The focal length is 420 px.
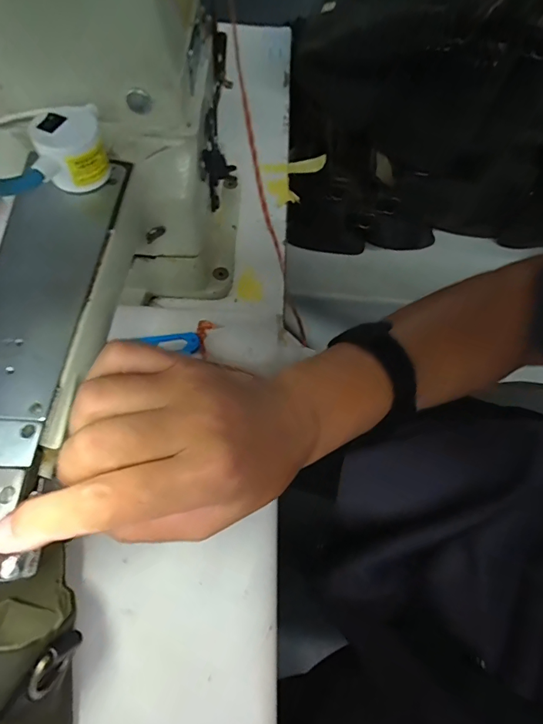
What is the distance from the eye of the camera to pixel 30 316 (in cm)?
21.7

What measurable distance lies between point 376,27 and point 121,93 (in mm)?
414

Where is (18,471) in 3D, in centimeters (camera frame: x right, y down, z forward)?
(-11.0, 4.8, 18.4)

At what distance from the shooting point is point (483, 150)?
0.544 m

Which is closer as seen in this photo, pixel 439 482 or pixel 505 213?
pixel 439 482

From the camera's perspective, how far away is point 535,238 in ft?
2.261

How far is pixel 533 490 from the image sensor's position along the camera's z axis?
40.0cm

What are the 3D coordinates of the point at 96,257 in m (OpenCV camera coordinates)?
(-0.098, -0.058, 0.237)

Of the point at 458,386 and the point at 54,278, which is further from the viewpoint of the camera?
the point at 458,386

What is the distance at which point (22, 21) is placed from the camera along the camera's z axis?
0.776 ft

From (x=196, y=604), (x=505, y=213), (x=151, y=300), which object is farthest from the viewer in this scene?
(x=505, y=213)

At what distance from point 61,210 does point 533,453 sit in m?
0.453

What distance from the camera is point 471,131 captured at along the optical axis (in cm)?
51.9

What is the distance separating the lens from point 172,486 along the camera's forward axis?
16.7cm

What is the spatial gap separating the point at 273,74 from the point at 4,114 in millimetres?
398

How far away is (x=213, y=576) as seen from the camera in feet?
0.965

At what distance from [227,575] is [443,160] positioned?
0.560 metres

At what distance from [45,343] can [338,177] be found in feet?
1.493

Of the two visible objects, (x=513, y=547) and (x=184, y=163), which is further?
(x=513, y=547)

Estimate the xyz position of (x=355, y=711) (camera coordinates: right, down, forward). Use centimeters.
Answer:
(7.4, 30.6, 37.1)

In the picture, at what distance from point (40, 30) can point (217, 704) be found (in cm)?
41.4

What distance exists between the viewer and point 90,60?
24.7 cm

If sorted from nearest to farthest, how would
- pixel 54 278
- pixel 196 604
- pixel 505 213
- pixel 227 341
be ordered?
pixel 54 278, pixel 196 604, pixel 227 341, pixel 505 213
